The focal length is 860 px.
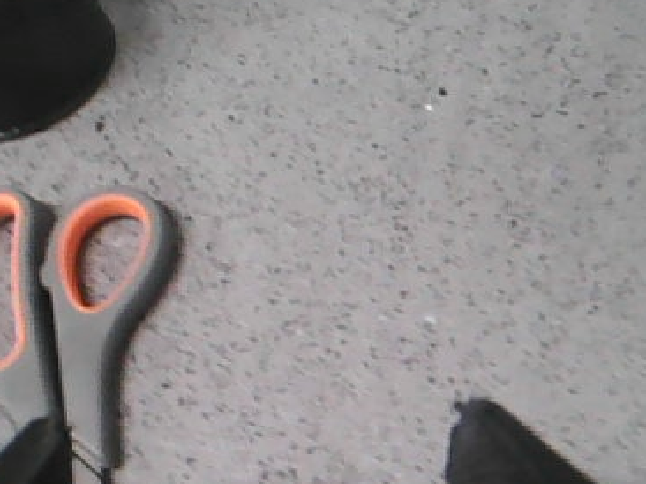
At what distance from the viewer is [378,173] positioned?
292 millimetres

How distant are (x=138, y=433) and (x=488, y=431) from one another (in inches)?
6.56

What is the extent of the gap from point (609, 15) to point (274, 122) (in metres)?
0.13

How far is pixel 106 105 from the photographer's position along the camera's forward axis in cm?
32.4

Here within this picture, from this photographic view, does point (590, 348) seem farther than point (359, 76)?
No

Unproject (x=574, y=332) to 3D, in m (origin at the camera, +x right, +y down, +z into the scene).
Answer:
(0.071, 0.026, 0.252)

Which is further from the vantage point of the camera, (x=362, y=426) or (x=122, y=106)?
(x=122, y=106)

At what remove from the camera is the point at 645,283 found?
0.847 feet

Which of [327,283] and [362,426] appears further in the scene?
[327,283]

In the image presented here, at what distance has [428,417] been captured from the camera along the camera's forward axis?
0.796 feet

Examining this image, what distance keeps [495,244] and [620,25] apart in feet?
0.34

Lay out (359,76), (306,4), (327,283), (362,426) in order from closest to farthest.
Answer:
(362,426) → (327,283) → (359,76) → (306,4)

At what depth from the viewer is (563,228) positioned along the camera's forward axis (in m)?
0.27

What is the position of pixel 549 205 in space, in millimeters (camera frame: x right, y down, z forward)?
(71, -11, 277)

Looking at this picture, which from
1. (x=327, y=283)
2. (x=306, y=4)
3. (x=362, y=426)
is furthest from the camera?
(x=306, y=4)

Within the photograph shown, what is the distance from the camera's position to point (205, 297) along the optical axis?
272 mm

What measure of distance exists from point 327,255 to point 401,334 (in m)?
0.04

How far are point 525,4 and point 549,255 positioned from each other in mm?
111

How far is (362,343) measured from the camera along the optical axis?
25.7 centimetres

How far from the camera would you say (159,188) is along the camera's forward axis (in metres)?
0.30

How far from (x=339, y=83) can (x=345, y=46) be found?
0.062ft

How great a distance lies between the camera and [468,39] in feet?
1.05

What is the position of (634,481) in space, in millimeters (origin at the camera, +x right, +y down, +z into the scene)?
(79, 61, 228)
